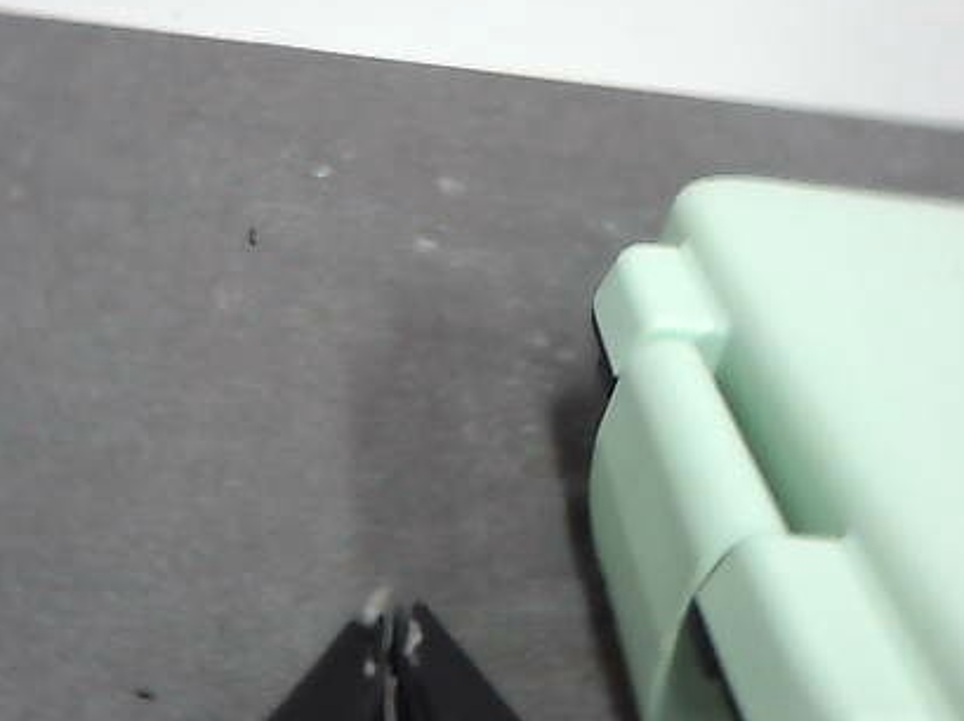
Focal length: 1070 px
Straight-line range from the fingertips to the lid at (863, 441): 14.0 centimetres.
